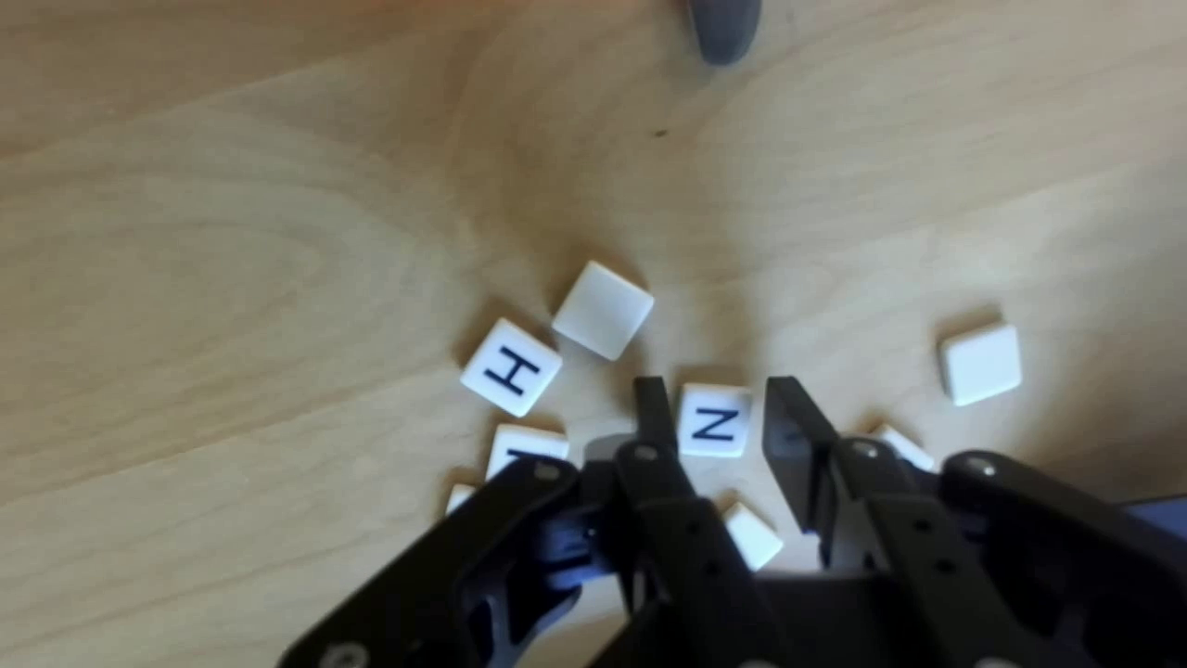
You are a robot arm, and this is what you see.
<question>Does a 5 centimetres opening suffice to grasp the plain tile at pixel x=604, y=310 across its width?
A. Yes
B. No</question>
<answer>A</answer>
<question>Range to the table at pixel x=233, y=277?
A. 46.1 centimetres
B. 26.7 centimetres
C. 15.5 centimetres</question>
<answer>C</answer>
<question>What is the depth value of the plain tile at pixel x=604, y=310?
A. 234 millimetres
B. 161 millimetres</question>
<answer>B</answer>
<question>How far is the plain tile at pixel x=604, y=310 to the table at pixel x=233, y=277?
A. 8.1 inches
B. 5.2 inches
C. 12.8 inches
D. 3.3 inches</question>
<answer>D</answer>
